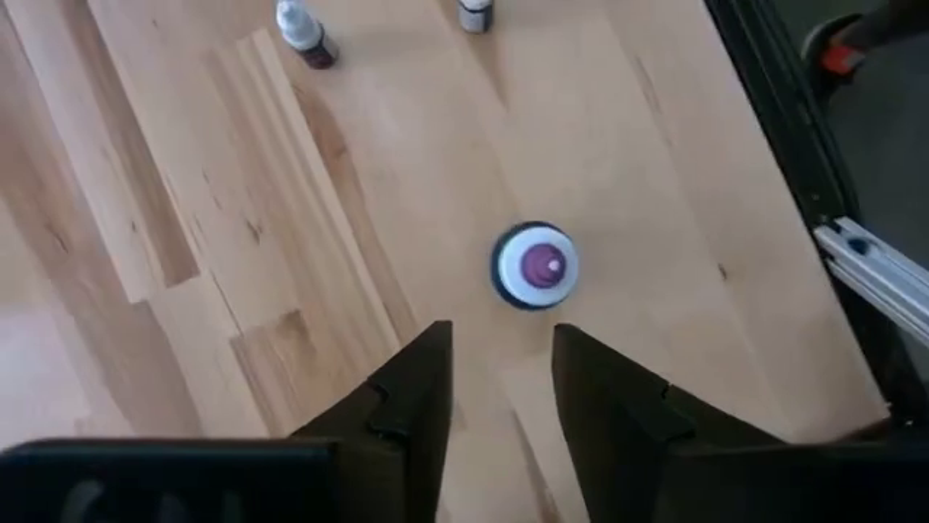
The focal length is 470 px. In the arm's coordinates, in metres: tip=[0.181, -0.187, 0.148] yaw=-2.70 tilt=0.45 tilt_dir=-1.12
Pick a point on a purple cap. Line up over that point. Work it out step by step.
Purple cap: pixel (543, 262)
Spot straight below the gripper: (489, 327)
Offset right in the image ~ 0.015 m
Offset up in the image ~ 0.025 m
Image right, in the arm's axes = (cos(yaw), sin(yaw)) = (cos(-2.70), sin(-2.70)) = (-0.904, -0.427)
Image up, in the arm's axes = (-sin(yaw), cos(yaw)) = (0.427, -0.904)
Move = offset right * image right + offset up * image up = 0.015 * (-0.904, -0.427) + 0.025 * (0.427, -0.904) = (-0.003, -0.029) m
Goal = tip + move = (0.181, -0.187) + (-0.003, -0.029) = (0.178, -0.216) m
Length of the move = sqrt((-0.003)**2 + (-0.029)**2) = 0.029 m
Lined up before moving (within 0.02 m)? 0.029 >= 0.02, so no
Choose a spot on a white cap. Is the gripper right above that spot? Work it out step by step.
White cap: pixel (301, 31)
Spot straight below the gripper: (489, 327)
Offset right in the image ~ -0.090 m
Offset up in the image ~ 0.141 m
Image right, in the arm's axes = (cos(yaw), sin(yaw)) = (cos(-2.70), sin(-2.70)) = (-0.904, -0.427)
Image up, in the arm's axes = (-sin(yaw), cos(yaw)) = (0.427, -0.904)
Move = offset right * image right + offset up * image up = -0.090 * (-0.904, -0.427) + 0.141 * (0.427, -0.904) = (0.142, -0.089) m
Goal = tip + move = (0.181, -0.187) + (0.142, -0.089) = (0.323, -0.276) m
Length of the move = sqrt(0.142**2 + (-0.089)**2) = 0.168 m
Lined up (within 0.02 m)? 0.168 >= 0.02, so no
